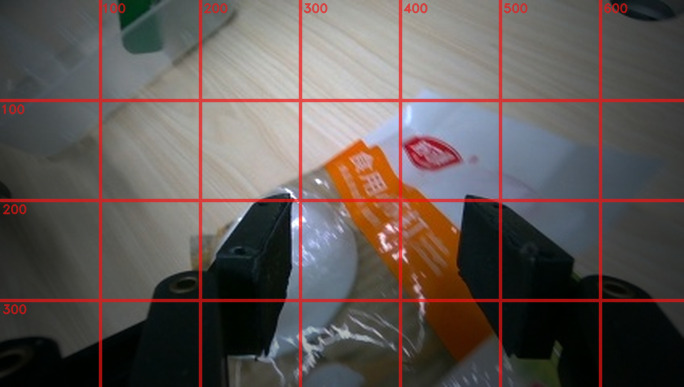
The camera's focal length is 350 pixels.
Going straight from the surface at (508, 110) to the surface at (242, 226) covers 20.7 centimeters.
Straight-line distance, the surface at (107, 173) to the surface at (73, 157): 4.3 centimeters.
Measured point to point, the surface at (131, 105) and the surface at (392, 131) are 22.9 centimeters apart.
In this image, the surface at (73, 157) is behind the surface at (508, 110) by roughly 6.1 centimeters.
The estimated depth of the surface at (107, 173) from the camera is 27.6 centimeters.
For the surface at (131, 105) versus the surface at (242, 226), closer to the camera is the surface at (242, 226).
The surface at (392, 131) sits 23.7 centimeters from the camera.
